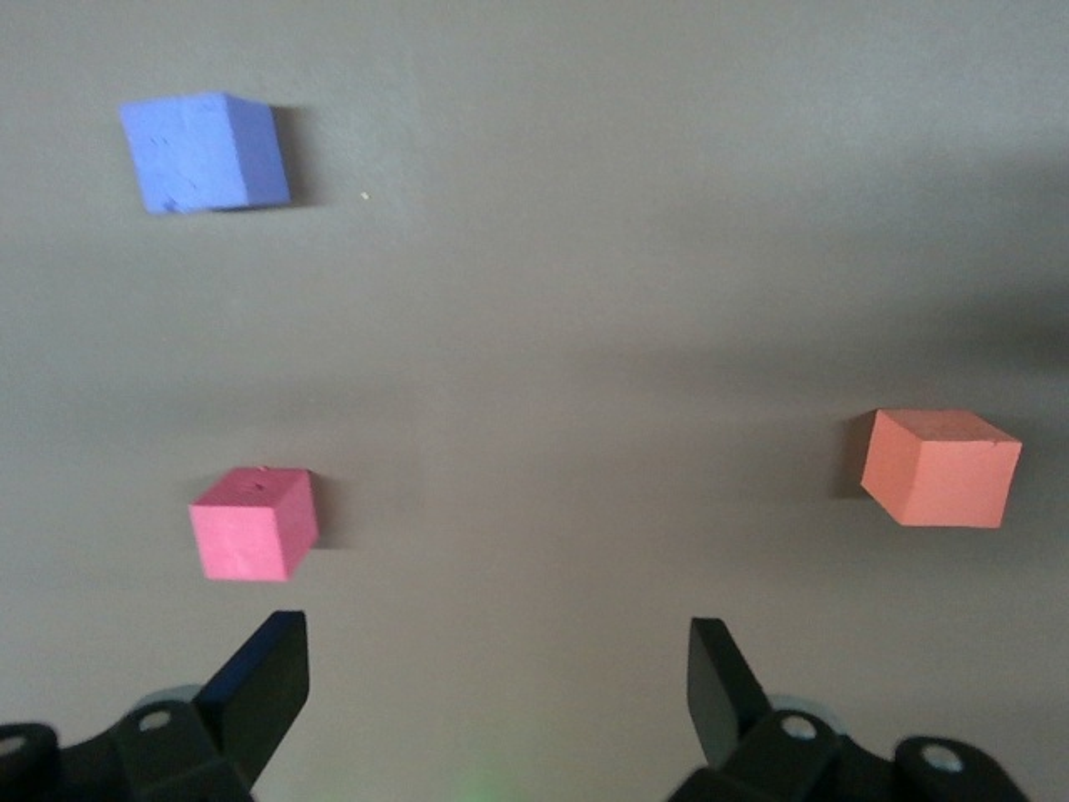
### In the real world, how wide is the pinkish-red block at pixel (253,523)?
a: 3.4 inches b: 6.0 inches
a

